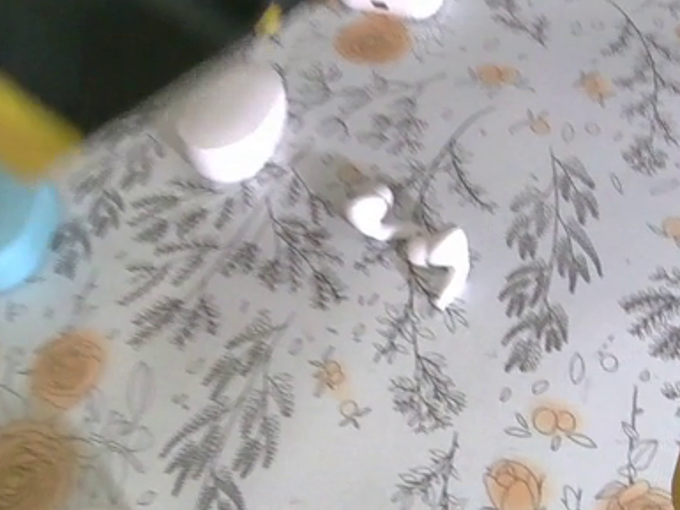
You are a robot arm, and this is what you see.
Range to the white case located at x=230, y=124, in millimetres?
289
Which is closest to the camera between the spot at x=244, y=23 and the earbuds located at x=370, y=214?
spot at x=244, y=23
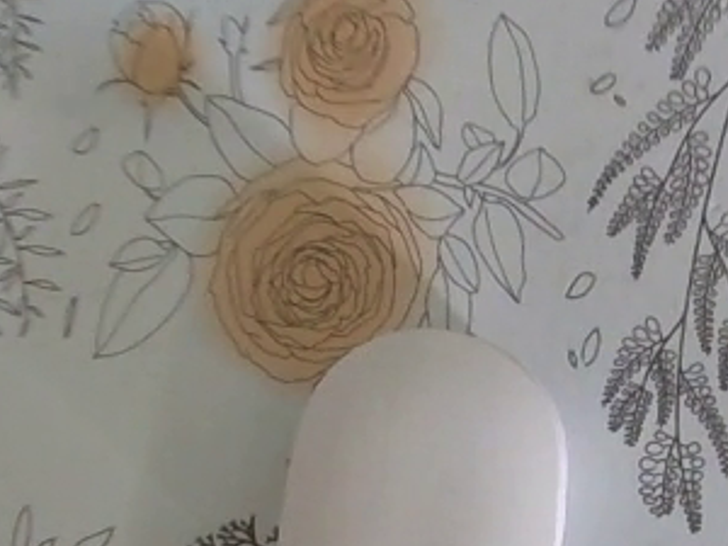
Range to the white charging case located at x=423, y=537, in millimetres?
130
Which is closest to the camera between the spot at x=399, y=406 and the spot at x=532, y=98?
spot at x=399, y=406
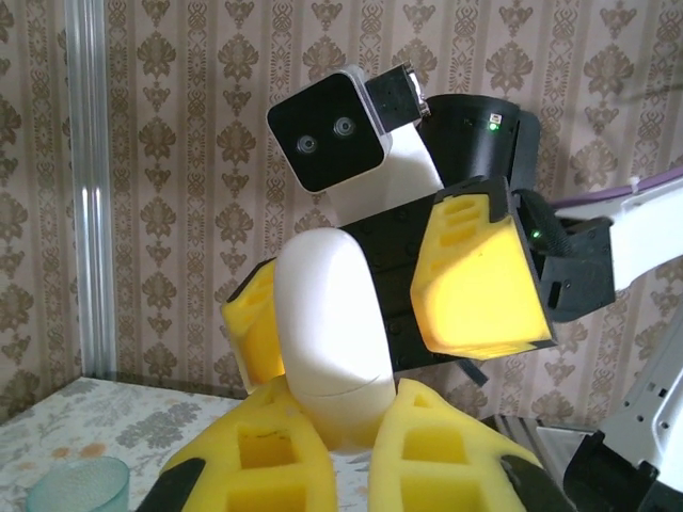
Range to the spot at x=264, y=335, in millimetres?
123
Which is closest to the camera between the white case located at x=331, y=320 and the spot at x=185, y=410?
white case located at x=331, y=320
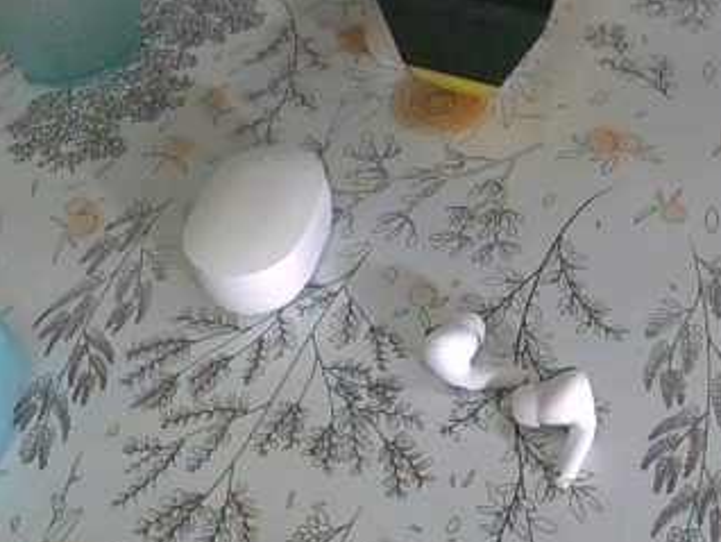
Range to the white pebble case located at x=257, y=227, in millimetres?
277
Which is closest to the camera between the spot at x=692, y=168 and the spot at x=427, y=520?
spot at x=427, y=520
